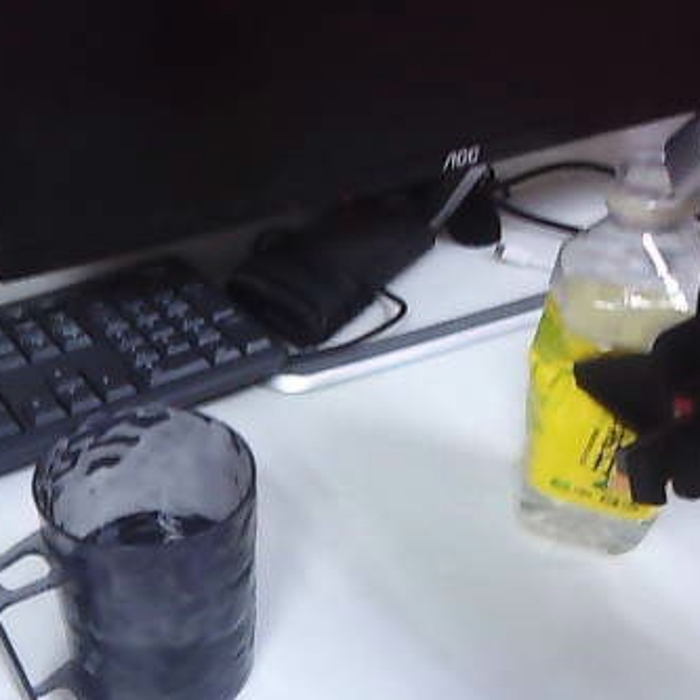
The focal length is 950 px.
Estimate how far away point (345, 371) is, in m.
0.527
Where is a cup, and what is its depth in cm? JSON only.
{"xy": [146, 495], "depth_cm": 38.1}
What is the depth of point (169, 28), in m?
0.424
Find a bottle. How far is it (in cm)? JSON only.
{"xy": [627, 274], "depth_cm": 35.8}
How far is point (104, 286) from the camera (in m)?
0.568
